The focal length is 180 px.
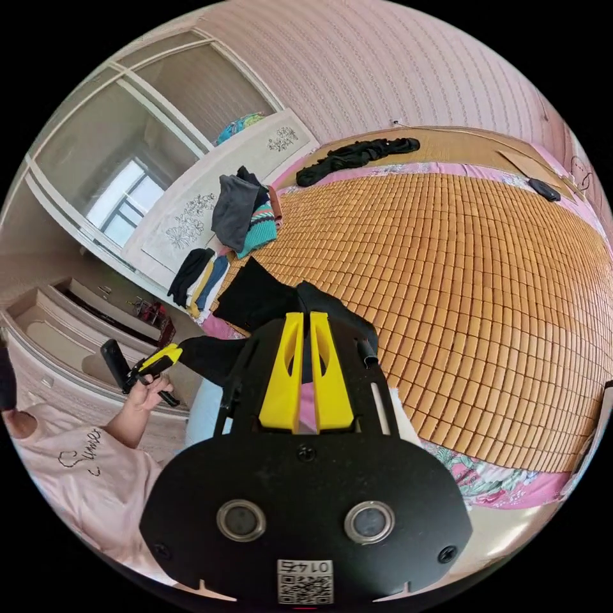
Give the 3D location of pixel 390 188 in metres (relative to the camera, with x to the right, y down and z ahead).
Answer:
(0.286, -0.431, 0.491)

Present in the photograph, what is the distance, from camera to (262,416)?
0.059 metres

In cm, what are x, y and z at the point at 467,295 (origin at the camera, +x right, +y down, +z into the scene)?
(29.9, -3.2, 25.3)

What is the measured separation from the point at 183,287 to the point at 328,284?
65.9cm

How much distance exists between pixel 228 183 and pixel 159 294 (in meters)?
0.762

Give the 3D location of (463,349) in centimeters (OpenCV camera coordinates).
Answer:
(25.6, 6.0, 22.5)

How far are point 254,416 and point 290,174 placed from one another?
4.688 ft

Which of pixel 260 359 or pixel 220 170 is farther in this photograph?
pixel 220 170

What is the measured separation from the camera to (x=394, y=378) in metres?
0.269

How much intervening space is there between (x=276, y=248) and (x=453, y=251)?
0.566 metres

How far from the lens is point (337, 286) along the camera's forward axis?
1.366 feet

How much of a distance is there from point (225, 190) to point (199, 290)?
0.446 metres

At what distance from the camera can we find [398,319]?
1.021 ft

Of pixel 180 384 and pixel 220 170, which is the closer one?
pixel 220 170

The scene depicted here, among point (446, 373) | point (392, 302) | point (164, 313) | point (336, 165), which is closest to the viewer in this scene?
point (446, 373)

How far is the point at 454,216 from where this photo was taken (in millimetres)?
324

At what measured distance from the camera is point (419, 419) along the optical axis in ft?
0.713

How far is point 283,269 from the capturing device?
0.561 m

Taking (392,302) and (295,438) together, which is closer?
(295,438)

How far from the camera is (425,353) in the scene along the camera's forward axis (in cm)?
25.9

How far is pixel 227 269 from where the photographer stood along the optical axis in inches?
30.99

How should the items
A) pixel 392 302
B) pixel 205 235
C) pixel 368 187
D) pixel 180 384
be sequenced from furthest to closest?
pixel 180 384 → pixel 205 235 → pixel 368 187 → pixel 392 302

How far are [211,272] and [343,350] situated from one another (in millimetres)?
838
